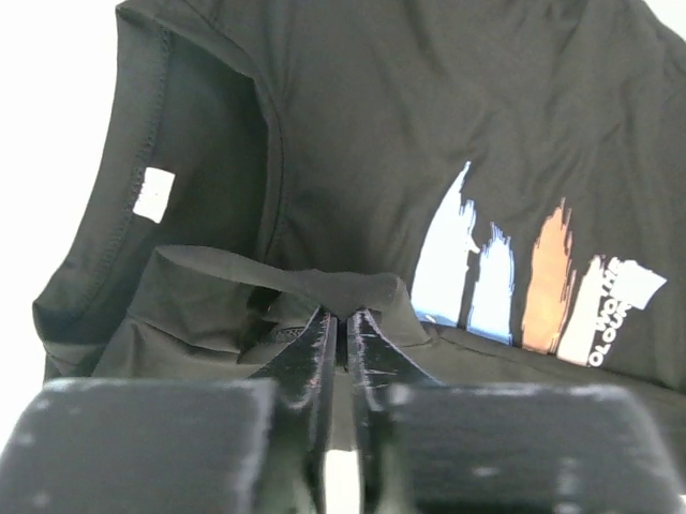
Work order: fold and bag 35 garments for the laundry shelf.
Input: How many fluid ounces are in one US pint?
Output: 16 fluid ounces
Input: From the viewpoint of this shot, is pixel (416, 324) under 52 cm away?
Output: yes
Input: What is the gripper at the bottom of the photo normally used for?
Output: Grasping and holding objects
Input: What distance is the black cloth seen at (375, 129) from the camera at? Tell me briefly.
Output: About 23.9 cm from the camera.
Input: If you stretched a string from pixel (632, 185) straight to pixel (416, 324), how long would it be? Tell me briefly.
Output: approx 20.3 cm
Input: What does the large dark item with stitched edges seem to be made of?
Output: It seems to be made of soft woven or knitted fabric.
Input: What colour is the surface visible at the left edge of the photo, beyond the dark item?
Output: White
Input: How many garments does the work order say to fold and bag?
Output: 35 garments
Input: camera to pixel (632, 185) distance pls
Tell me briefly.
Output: Somewhere near 31.6 cm.
